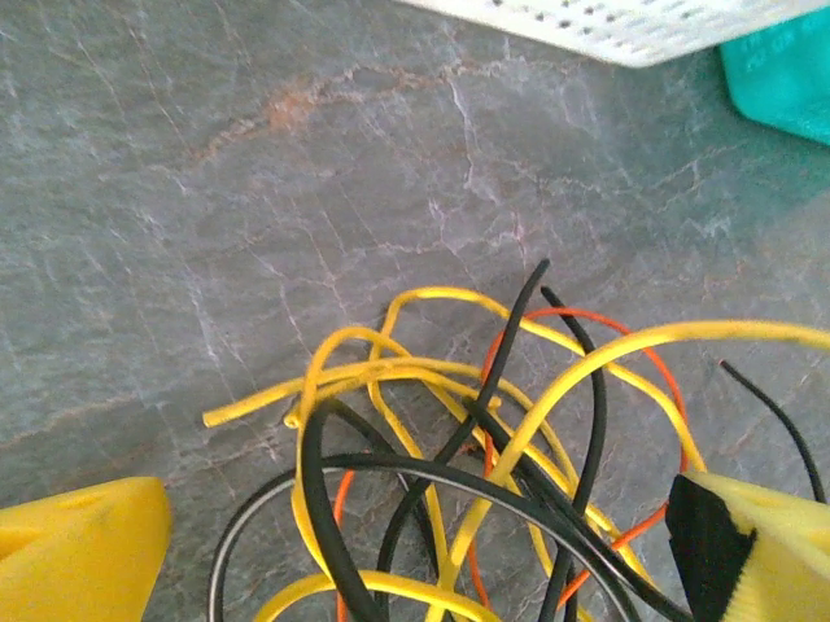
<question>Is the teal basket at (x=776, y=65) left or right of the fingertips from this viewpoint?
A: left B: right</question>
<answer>B</answer>
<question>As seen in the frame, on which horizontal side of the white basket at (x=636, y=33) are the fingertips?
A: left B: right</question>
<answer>A</answer>
